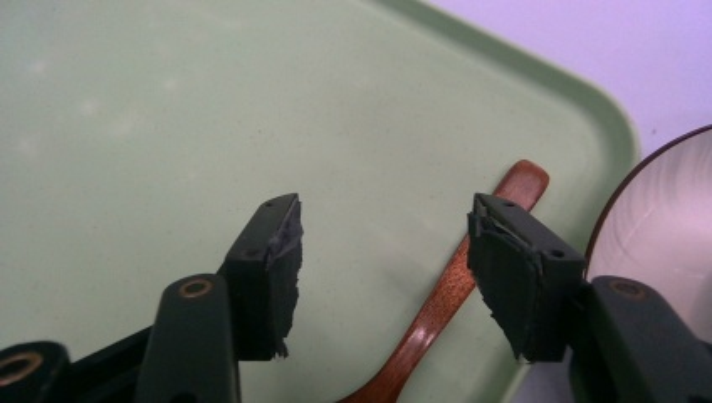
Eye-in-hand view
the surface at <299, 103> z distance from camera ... 178 millimetres.
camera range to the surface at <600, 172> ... 153 millimetres.
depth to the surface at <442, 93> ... 175 millimetres.
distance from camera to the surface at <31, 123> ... 184 millimetres.
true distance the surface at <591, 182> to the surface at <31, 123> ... 268 millimetres.
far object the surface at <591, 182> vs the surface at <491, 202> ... The surface at <591, 182>.
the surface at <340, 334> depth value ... 137 millimetres.
